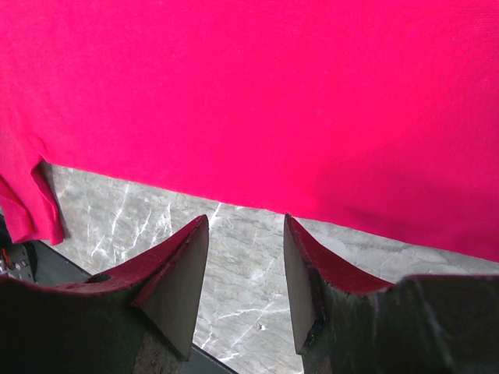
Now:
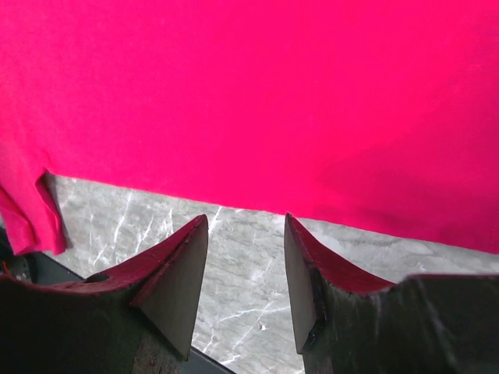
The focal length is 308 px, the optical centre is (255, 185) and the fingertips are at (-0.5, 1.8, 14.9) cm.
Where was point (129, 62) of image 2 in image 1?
[125, 48]
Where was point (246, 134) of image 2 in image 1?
[248, 128]
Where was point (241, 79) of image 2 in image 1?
[244, 69]
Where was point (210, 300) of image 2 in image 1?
[208, 297]
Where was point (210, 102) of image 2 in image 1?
[210, 93]
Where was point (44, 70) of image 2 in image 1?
[37, 55]
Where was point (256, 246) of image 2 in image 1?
[256, 245]
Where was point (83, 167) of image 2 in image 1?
[78, 157]
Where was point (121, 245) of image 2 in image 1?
[118, 237]
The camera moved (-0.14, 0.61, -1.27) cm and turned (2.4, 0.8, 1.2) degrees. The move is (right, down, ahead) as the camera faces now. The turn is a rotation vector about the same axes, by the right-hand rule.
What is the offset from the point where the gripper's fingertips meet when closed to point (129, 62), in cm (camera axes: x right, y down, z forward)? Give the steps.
Same point in image 1: (125, 48)
Lens distortion: small
Without the rotation = (125, 48) rotated by (-2.4, -0.8, -1.2) degrees = (120, 65)
Disparity in x = 120 − 129 = -9 px, too small to triangulate
Depth by eye ≈ 22.6 cm
Right of the camera ≈ -9.4 cm
Down from the camera ≈ -9.1 cm
From the fingertips = (right, down, depth) − fingertips = (-9.4, -9.1, 22.6) − (-0.5, 1.8, 14.9) = (-8.9, -10.9, 7.7) cm
Is that point where the fingertips would close? no
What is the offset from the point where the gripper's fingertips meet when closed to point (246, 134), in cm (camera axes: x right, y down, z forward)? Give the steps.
Same point in image 1: (248, 128)
Lens distortion: small
Without the rotation = (248, 128) rotated by (-2.4, -0.8, -1.2) degrees = (243, 141)
Disparity in y = 141 − 134 = 7 px, too small to triangulate
Depth by eye ≈ 19.8 cm
Right of the camera = (x − centre x) × depth ÷ focal length = (246 − 255) × 19.8 ÷ 308 = -0.6 cm
Down from the camera = (y − centre y) × depth ÷ focal length = (134 − 185) × 19.8 ÷ 308 = -3.3 cm
From the fingertips = (right, down, depth) − fingertips = (-0.6, -3.3, 19.8) − (-0.5, 1.8, 14.9) = (-0.1, -5.1, 4.9) cm
Is that point where the fingertips would close? no
